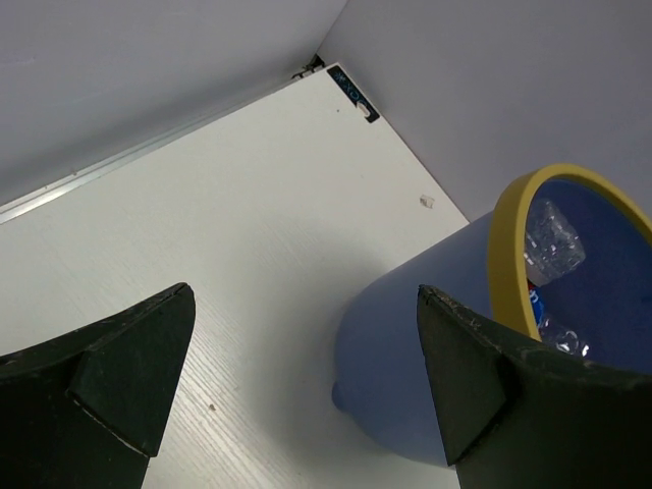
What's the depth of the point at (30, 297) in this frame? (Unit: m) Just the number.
0.343

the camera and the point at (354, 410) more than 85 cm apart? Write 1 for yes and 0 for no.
0

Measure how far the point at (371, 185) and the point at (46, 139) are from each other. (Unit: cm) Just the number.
39.8

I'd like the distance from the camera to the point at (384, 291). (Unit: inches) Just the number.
15.1

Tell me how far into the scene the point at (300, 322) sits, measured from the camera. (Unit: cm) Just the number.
45.7

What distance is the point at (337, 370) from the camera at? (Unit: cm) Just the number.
44.0

